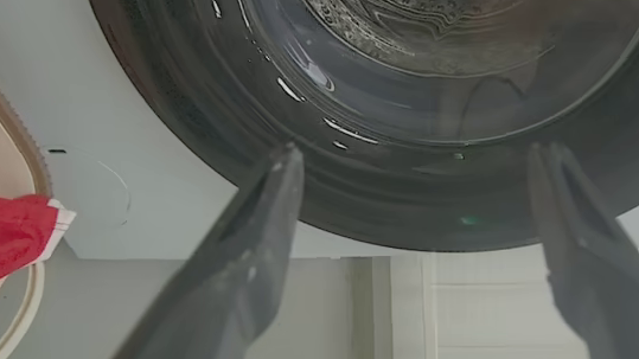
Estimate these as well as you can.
The spot at pixel (534, 10) from the spot at pixel (486, 143), distance?
A) 2 inches B) 5 inches C) 3 inches
B) 5 inches
Give me the difference in range between the spot at pixel (513, 313) and the spot at pixel (486, 143), the first being farther.
A) 37 inches B) 62 inches C) 13 inches D) 22 inches
B) 62 inches
Looking at this photo, what's the depth of the spot at pixel (634, 55)?
A) 32 inches B) 15 inches
B) 15 inches
distance from camera to the spot at pixel (403, 78)?
A) 14 inches B) 10 inches C) 20 inches D) 7 inches
C) 20 inches
I need to know which is nearer the camera, the spot at pixel (333, 126) or the spot at pixel (88, 109).
A) the spot at pixel (333, 126) B) the spot at pixel (88, 109)
A) the spot at pixel (333, 126)
Is the spot at pixel (534, 10) less than 8 inches away from where the picture was taken?
A) No B) Yes
A) No
